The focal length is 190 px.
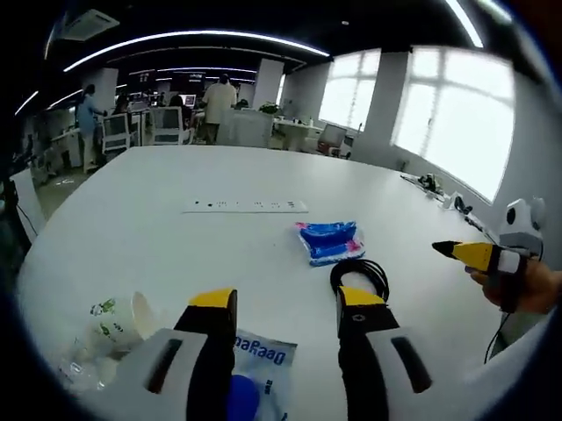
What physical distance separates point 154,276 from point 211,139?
8.707ft

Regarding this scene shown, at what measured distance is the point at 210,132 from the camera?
93.65 inches

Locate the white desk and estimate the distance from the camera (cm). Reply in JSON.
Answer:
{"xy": [176, 237], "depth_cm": 28.3}

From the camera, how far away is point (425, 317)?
0.212m

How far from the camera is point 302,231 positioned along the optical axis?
0.321m

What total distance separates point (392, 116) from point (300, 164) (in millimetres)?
2376

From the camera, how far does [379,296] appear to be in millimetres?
244

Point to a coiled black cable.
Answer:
(360, 274)

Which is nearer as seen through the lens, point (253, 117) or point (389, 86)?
point (253, 117)

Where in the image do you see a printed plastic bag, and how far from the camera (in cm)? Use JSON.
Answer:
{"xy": [259, 355], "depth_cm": 14.4}

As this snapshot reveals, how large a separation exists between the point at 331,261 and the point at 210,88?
2.702 meters

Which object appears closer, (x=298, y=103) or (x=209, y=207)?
(x=209, y=207)

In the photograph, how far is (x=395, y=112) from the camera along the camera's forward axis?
2.136 metres

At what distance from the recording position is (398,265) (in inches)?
13.01

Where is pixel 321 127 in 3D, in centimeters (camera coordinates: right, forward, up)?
(80.7, 403.2, 190.4)

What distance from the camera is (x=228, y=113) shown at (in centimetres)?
134.8

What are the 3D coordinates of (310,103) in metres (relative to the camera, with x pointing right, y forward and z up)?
(0.628, 4.498, 2.870)

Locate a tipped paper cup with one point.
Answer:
(118, 320)

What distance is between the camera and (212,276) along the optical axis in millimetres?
238

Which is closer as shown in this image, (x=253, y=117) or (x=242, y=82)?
(x=253, y=117)

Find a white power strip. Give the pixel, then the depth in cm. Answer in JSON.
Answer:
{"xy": [246, 206], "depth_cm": 41.7}

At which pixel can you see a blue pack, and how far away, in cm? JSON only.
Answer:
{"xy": [330, 241], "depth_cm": 34.2}

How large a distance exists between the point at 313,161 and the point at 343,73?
12.268 feet
